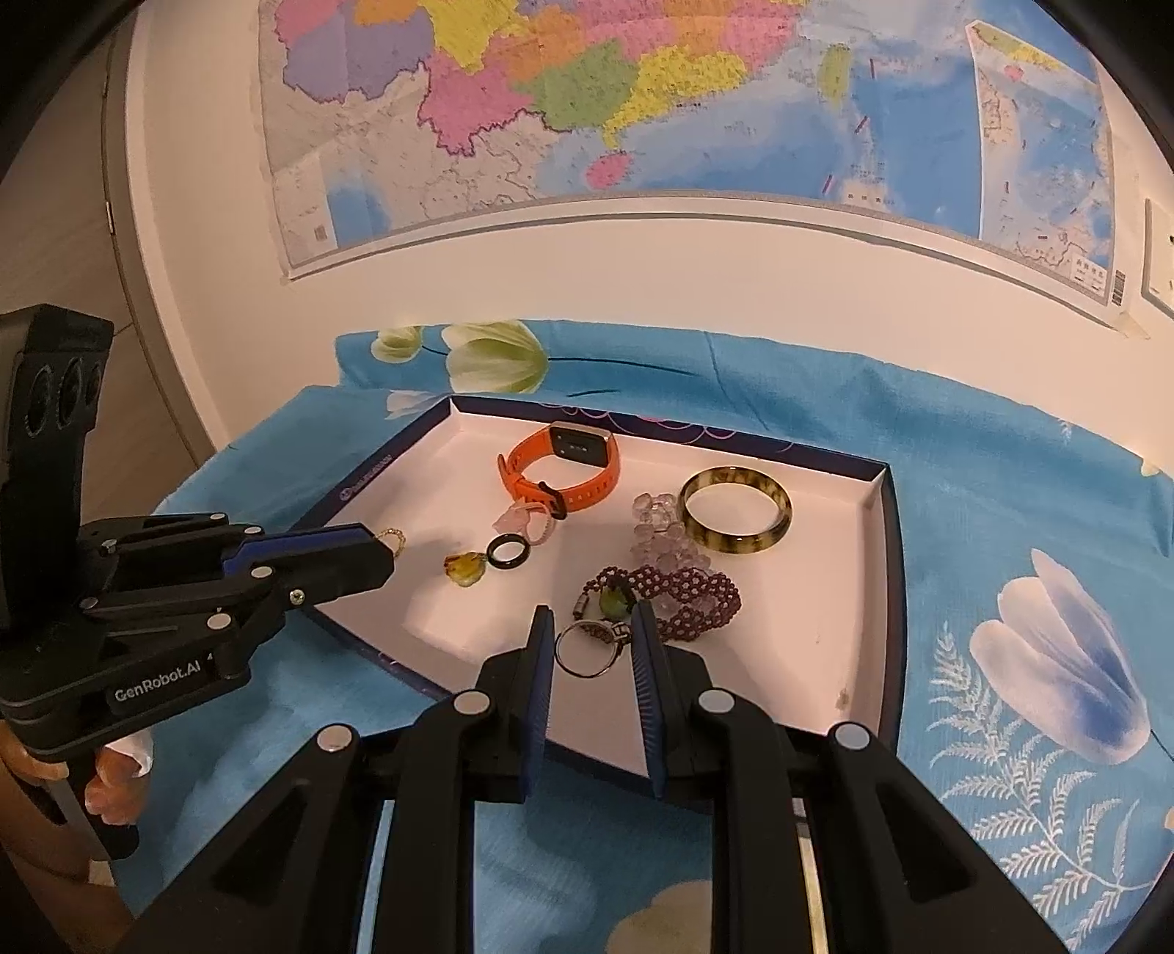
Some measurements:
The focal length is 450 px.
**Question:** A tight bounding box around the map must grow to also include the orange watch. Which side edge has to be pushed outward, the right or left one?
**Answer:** right

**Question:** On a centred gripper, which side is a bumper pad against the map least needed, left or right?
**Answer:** right

